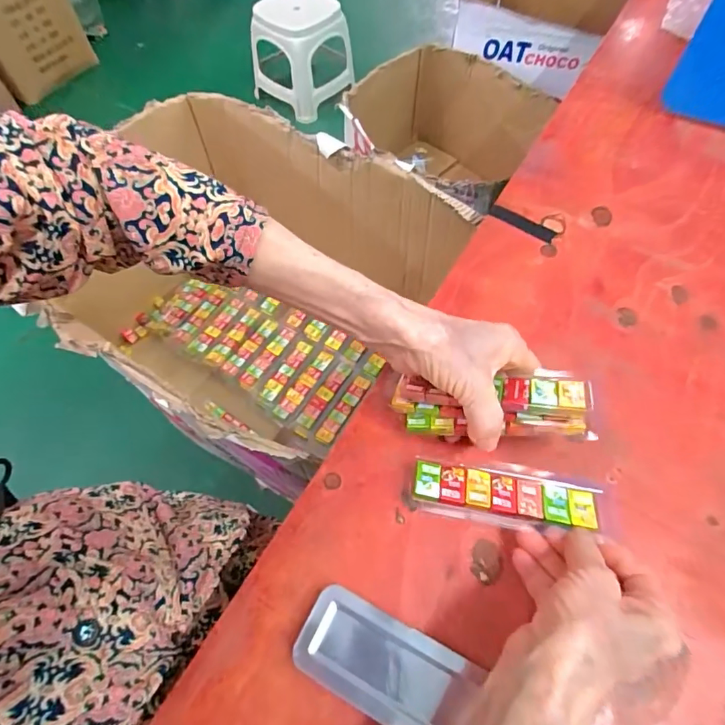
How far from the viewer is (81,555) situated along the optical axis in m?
0.308

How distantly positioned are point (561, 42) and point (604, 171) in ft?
3.614

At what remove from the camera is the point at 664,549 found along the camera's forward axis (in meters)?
0.302

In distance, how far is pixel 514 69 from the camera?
1390mm

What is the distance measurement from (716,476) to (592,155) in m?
0.362

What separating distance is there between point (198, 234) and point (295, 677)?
271 millimetres

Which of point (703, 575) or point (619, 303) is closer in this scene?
point (703, 575)

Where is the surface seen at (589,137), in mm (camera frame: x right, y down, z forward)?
(262, -259, 524)

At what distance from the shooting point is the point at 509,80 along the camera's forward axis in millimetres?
1314

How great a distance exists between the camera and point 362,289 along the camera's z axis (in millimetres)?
278

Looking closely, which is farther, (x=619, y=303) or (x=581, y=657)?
(x=619, y=303)

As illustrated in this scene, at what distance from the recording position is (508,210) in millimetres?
459

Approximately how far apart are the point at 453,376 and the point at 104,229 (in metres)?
0.231

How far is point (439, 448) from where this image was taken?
1.080 ft

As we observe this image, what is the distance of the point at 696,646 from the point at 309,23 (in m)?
1.878

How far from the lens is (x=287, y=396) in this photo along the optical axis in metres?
0.728

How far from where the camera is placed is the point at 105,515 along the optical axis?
1.167 feet

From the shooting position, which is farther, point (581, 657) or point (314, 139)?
point (314, 139)

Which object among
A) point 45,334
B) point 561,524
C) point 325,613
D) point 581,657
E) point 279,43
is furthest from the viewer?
point 279,43

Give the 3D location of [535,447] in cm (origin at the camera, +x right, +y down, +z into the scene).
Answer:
(12.4, 6.1, 32.5)

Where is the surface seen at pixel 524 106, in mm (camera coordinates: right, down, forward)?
(486, -767, 1361)

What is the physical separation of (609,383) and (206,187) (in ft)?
1.082

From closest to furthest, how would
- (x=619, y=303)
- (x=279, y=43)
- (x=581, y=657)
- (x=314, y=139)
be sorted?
(x=581, y=657), (x=619, y=303), (x=314, y=139), (x=279, y=43)
